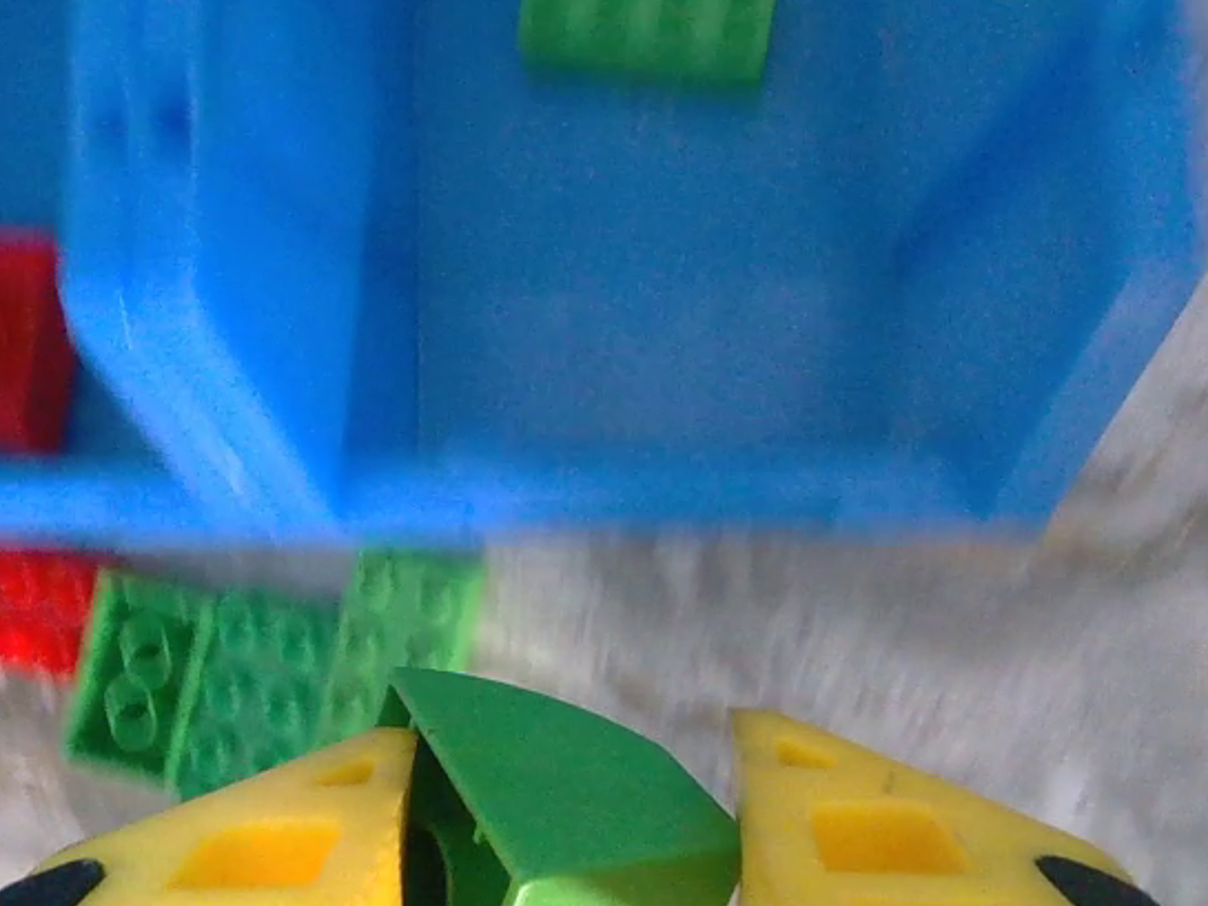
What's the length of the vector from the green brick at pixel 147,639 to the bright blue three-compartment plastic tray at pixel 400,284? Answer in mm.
114 mm
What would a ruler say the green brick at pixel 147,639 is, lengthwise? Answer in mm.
49 mm
